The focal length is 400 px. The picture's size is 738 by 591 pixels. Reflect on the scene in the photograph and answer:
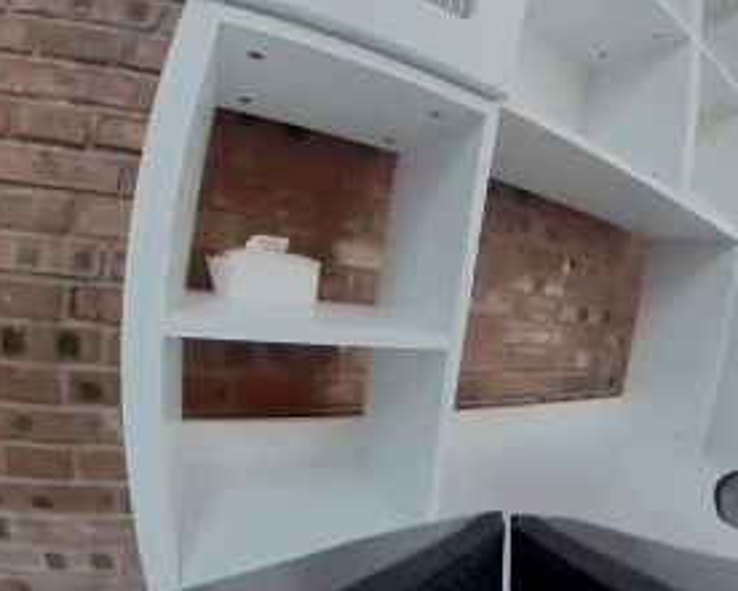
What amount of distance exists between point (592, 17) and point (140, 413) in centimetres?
85.8

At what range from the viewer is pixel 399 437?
0.497 metres

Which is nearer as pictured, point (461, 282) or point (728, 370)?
point (461, 282)

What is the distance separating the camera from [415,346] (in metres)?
0.390

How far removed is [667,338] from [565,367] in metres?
0.267

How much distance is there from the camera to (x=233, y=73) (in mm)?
402

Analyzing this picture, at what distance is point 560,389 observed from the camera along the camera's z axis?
0.910m

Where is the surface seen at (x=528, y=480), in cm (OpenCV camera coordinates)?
(25.1, 31.3, 59.8)

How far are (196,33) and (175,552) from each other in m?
0.430

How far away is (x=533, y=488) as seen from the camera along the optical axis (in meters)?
0.567

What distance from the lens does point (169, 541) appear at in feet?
1.078

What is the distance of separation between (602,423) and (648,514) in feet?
1.351

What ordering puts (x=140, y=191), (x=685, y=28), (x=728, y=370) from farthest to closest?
(x=728, y=370)
(x=685, y=28)
(x=140, y=191)

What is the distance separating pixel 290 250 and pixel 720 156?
36.89 inches

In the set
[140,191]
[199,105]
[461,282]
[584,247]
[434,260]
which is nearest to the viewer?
[140,191]

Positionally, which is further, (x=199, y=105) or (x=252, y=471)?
(x=252, y=471)

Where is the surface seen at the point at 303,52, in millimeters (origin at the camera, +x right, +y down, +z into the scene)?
(-66, -209, 338)

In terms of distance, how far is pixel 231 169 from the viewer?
61.1cm

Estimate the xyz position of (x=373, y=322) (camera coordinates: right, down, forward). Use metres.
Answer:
(0.004, 0.028, 0.426)

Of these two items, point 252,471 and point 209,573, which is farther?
point 252,471

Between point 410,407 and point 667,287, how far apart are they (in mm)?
749

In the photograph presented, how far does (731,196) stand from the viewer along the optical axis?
2.118 ft

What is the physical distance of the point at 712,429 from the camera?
0.648m
